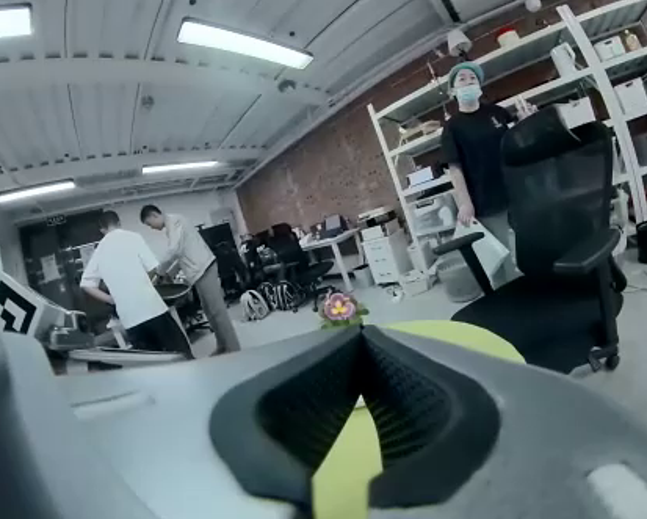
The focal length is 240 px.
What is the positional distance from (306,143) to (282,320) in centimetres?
268.0

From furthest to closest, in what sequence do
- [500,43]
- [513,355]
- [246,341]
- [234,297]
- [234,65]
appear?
1. [234,297]
2. [246,341]
3. [234,65]
4. [500,43]
5. [513,355]

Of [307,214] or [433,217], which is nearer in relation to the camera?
[433,217]

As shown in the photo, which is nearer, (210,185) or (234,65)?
(234,65)

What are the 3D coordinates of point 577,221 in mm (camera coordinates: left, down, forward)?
(-826, -82, 514)

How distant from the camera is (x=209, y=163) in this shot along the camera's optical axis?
354.0 cm

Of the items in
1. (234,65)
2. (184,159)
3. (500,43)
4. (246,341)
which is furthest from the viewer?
(184,159)

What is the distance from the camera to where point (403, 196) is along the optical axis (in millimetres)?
2087

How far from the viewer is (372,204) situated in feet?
10.118

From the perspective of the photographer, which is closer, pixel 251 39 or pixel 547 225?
pixel 547 225

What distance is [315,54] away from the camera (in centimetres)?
207.1

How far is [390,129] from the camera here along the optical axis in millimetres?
2401

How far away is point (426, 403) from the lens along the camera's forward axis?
6.8cm

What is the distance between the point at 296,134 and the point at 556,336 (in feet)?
12.896

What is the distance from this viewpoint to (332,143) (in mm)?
3196

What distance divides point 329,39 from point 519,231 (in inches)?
102.30

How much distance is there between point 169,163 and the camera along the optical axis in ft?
9.956

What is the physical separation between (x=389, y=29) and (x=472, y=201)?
2.311m

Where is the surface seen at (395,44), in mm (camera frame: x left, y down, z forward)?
(-796, -2567, 2046)

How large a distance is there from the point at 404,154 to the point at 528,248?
188.5 centimetres

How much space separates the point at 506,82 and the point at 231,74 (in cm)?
284.2

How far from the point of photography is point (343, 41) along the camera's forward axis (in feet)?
6.331

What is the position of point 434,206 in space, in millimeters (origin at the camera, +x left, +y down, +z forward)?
(-948, -437, 1845)
